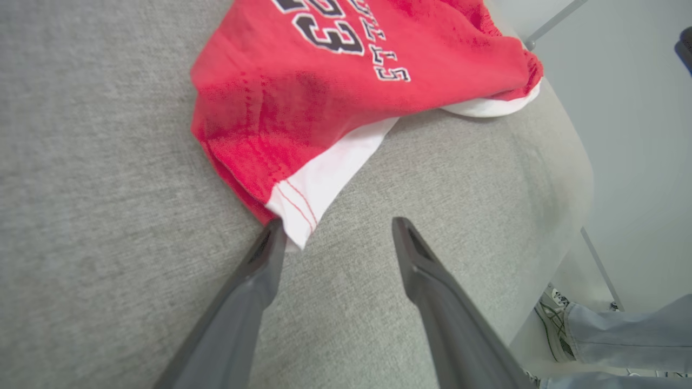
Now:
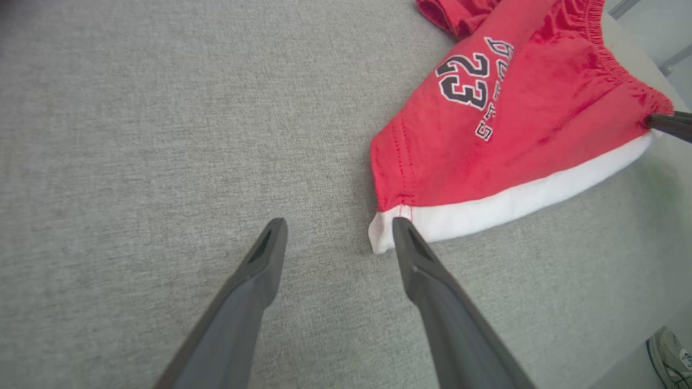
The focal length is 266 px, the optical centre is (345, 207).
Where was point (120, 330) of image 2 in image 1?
out of view
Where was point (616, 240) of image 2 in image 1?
[478, 248]
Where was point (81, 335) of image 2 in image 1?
out of view
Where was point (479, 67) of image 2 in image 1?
moved
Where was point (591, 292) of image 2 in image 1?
hidden
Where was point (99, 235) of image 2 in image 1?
out of view
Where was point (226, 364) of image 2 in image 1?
on the gripper
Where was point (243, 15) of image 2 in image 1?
out of view
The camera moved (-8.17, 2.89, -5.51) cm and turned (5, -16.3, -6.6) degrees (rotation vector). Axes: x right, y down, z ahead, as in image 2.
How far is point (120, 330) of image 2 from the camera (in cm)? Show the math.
Same point in image 1: out of view, so can't triangulate
Depth: about 9.5 cm
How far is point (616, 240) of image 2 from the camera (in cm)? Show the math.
Same point in image 1: (478, 248)
Lens distortion: too large to triangulate
Depth: about 20.0 cm
